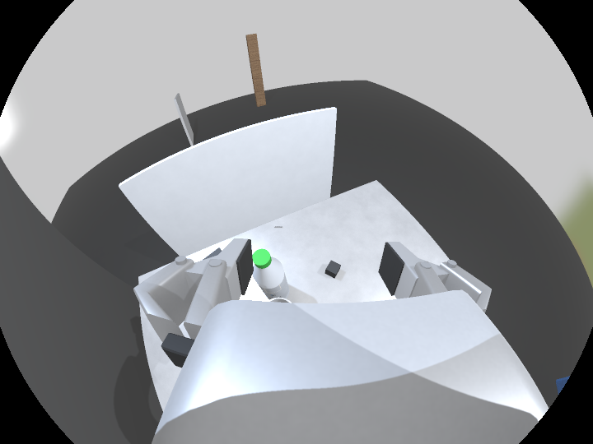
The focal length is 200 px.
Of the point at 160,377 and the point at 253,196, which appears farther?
the point at 253,196

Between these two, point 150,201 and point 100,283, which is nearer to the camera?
point 100,283

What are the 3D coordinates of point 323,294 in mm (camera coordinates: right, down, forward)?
(64, 173, 440)

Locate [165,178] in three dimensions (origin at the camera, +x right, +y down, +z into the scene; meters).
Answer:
(-0.488, -0.165, 0.606)

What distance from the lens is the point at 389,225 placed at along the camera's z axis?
21.62 inches

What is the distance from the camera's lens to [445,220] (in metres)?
1.341

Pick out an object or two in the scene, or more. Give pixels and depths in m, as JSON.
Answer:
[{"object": "block", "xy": [333, 269], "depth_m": 0.450}, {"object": "bottle", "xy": [269, 275], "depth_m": 0.322}]

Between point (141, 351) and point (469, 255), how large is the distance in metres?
2.022

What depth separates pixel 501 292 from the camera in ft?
2.867

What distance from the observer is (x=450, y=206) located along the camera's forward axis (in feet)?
4.695

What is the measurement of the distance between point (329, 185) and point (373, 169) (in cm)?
95.0

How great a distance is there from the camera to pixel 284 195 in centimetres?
96.8

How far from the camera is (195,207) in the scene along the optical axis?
2.527 ft

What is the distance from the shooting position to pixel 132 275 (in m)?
1.180

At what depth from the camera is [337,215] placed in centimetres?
58.3

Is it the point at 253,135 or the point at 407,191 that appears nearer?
the point at 253,135

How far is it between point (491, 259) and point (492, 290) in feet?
0.980

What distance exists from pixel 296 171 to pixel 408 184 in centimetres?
129.4
